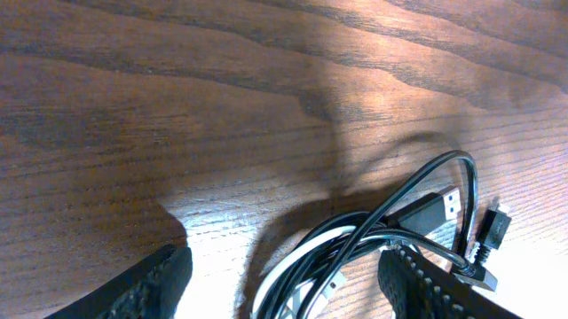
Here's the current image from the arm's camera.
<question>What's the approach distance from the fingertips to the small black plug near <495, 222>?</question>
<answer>6.3 centimeters</answer>
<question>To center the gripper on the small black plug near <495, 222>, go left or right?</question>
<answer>Right</answer>
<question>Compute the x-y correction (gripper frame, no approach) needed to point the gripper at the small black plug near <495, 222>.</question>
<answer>12.3 centimeters right, 3.4 centimeters down</answer>
